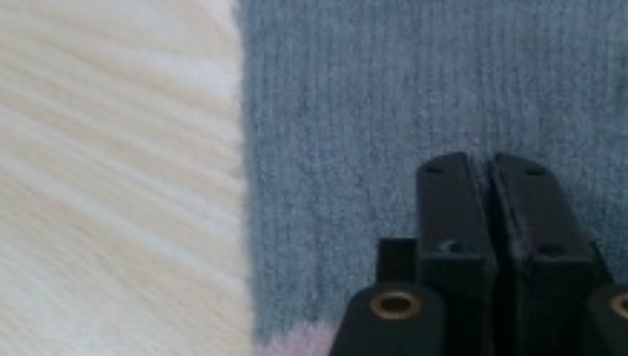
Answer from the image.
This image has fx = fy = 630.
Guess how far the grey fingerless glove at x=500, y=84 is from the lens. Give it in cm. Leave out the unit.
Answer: 11.9
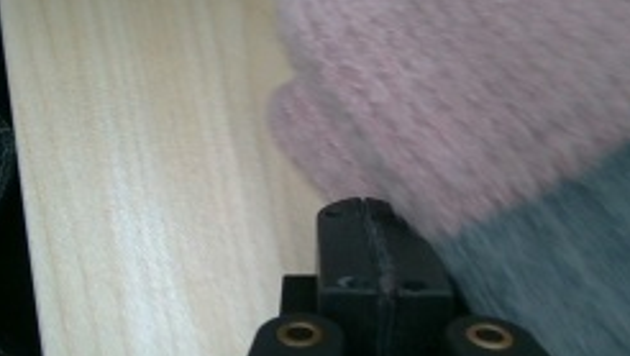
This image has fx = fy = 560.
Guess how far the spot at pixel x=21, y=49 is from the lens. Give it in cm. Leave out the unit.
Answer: 15.5
